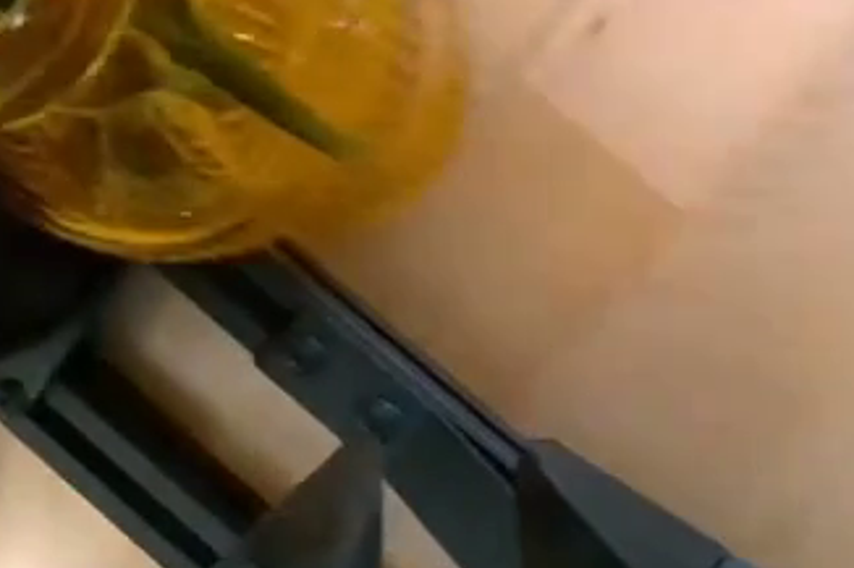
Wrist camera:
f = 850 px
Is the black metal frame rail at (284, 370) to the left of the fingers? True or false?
True
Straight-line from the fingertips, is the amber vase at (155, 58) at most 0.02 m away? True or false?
False
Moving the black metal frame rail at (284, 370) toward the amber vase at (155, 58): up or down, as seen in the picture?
Up
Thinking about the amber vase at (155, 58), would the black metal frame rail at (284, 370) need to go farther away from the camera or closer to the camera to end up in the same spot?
Closer
